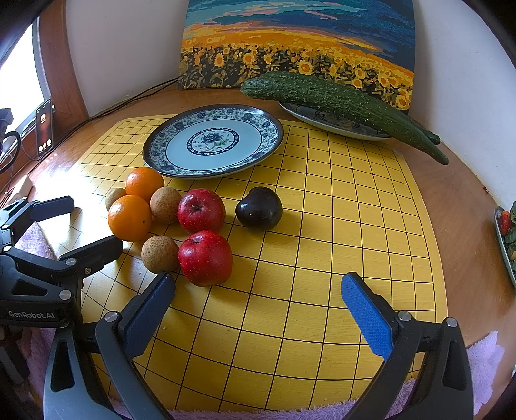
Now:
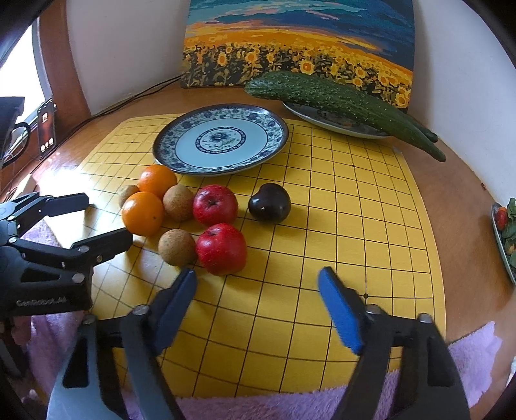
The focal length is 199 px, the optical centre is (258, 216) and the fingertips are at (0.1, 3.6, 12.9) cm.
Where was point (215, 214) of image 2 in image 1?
[199, 220]
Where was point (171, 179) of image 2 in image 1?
[158, 182]
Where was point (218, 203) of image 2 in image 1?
[202, 208]
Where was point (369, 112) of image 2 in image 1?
[369, 112]
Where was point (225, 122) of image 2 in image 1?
[218, 123]
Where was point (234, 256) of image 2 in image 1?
[217, 265]
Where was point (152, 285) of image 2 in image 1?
[136, 293]
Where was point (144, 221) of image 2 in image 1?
[131, 225]
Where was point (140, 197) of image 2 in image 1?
[127, 201]
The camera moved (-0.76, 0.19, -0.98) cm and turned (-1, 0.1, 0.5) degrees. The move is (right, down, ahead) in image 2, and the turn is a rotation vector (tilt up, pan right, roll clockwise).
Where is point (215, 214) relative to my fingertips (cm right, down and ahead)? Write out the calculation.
In image 1: (199, 220)
Lens distortion: small
Corrected for the turn = (199, 220) rotated by (1, -0.1, -0.5) degrees = (199, 217)
Shift in x = 199 - 215 = -16 px
Pixels from centre = 199 - 258 = -59 px
Depth = (focal length × move right - pixels from centre × move ahead) / shift = (199 × (-0.76) - (-59) × (-0.98)) / (-16) = (-151.24 - 57.82) / (-16) = -209.06 / (-16) = 13.1 cm
Right of the camera = (x - centre x) × depth / focal length = (215 - 258) × 13.1 / 199 = -2.8 cm
Down from the camera = (y - centre y) × depth / focal length = (214 - 216) × 13.1 / 199 = -0.1 cm
Offset = (right, down, depth) - fingertips = (-2.8, -0.1, 13.1) - (0.1, 3.6, 12.9) = (-2.9, -3.7, 0.2) cm
Between the fingers? no
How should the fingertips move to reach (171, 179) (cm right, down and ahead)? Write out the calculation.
In image 1: (158, 182)
Lens distortion: too large to triangulate
Depth by eye ≈ 14.3 cm
Right of the camera ≈ -6.8 cm
Down from the camera ≈ -2.9 cm
Offset = (right, down, depth) - fingertips = (-6.8, -2.9, 14.3) - (0.1, 3.6, 12.9) = (-6.9, -6.5, 1.4) cm
Between the fingers? no
